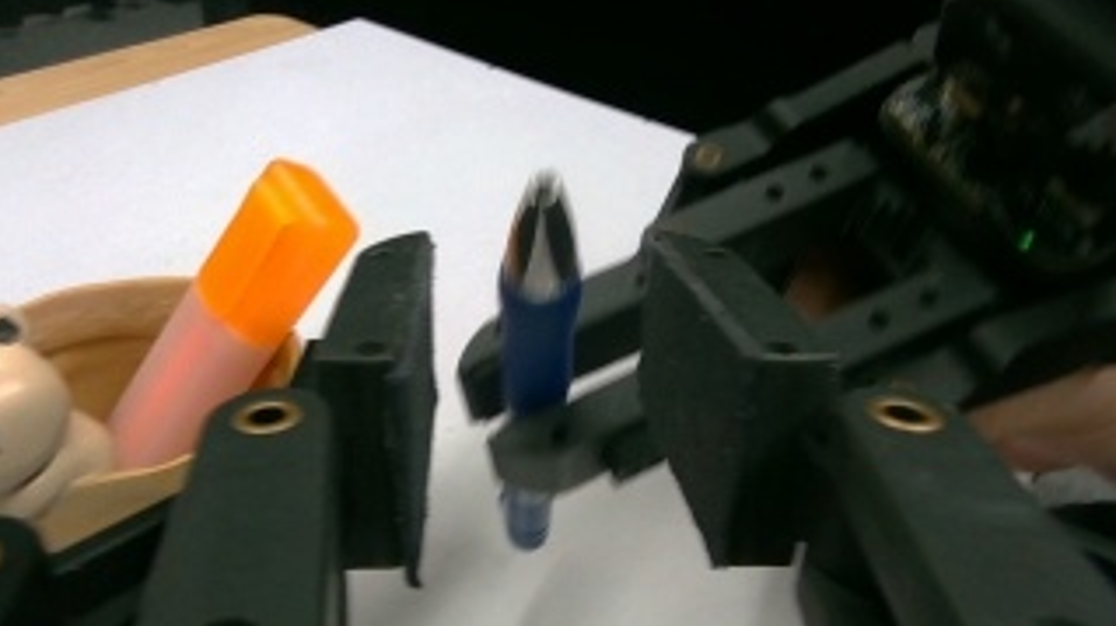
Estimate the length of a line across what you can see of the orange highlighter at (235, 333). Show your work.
Real size ≈ 2.5 cm
Endpoints: (182, 297), (270, 356)
Size in the image = √((270 - 182)² + (356 - 297)²) = 106 px
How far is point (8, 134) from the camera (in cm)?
39.6
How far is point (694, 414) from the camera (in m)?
0.091
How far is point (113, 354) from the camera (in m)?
0.199
